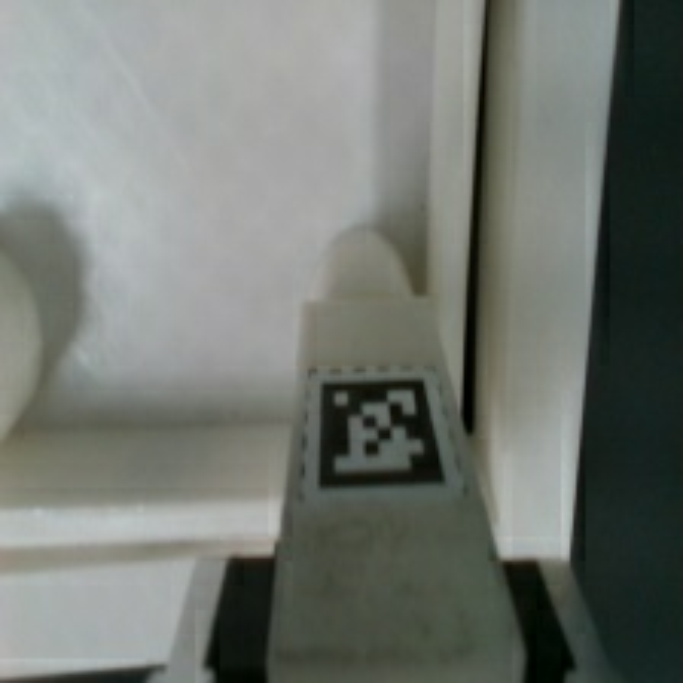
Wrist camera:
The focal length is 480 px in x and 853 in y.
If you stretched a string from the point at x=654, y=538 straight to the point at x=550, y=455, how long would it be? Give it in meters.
0.070 m
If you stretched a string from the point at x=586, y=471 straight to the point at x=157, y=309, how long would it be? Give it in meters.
0.142 m
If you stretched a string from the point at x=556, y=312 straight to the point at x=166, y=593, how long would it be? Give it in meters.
0.113 m
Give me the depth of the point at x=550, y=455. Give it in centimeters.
12.8 cm
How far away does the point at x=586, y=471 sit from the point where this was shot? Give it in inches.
6.4 in
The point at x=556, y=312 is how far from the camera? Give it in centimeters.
11.9 cm
